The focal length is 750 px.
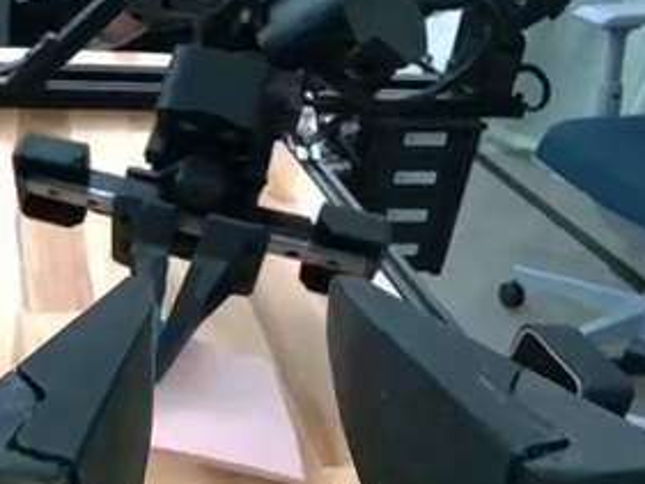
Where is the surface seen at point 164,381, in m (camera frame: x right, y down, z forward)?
(-0.078, 0.068, 0.361)

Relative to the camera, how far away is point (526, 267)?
2308 mm

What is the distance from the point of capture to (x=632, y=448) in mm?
67

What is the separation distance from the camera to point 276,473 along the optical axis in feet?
1.07

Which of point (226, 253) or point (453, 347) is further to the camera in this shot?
point (226, 253)

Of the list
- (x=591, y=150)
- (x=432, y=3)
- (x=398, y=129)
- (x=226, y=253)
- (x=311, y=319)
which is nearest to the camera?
(x=226, y=253)

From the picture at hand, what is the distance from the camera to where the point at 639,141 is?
1.75 m

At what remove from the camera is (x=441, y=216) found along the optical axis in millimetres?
828

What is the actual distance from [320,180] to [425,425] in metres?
0.52

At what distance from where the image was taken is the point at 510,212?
264.6 cm

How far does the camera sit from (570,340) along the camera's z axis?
355 millimetres

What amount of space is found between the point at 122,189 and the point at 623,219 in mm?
1417

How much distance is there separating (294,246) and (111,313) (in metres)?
0.27

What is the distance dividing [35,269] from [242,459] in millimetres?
178

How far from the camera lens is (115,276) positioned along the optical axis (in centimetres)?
42.8

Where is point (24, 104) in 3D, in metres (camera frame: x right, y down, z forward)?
(-0.265, -0.122, 0.623)

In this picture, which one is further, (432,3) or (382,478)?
(432,3)

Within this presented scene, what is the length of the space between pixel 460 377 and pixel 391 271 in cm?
41.4

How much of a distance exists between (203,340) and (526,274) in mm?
1783

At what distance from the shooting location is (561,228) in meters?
2.60

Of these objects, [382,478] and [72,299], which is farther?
[72,299]

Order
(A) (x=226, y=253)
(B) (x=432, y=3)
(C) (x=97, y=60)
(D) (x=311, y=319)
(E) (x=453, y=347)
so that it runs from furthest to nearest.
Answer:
1. (C) (x=97, y=60)
2. (D) (x=311, y=319)
3. (B) (x=432, y=3)
4. (A) (x=226, y=253)
5. (E) (x=453, y=347)

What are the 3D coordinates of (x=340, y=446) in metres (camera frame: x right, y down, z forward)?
(0.006, 0.091, 0.349)
